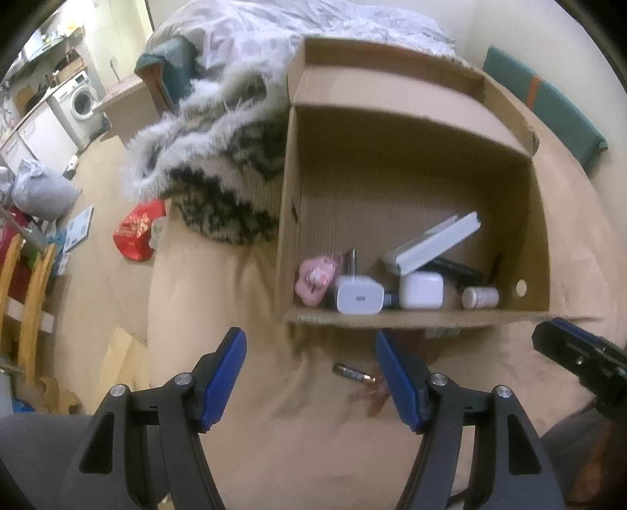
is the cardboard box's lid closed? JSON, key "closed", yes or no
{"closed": "no"}
How far into the scene is the battery at (354, 373), counting from the camera, in centimeters? Round it.
22 centimetres
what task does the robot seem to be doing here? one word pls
Sorting
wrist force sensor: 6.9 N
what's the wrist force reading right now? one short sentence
The wrist force sensor reads 6.9 N.
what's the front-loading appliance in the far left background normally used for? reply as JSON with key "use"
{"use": "washing clothes"}
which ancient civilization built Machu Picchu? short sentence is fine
The Inca built Machu Picchu.
Let me know the depth of the spot at pixel (336, 406). I need it in centimeters. Round it.
21 centimetres
The white earbud case at (421, 290) — depth, in centimeters? Round it.
24 centimetres
Where along the depth axis is the small white bottle at (479, 297), counting from the camera, in centimeters? Round it.
23 centimetres
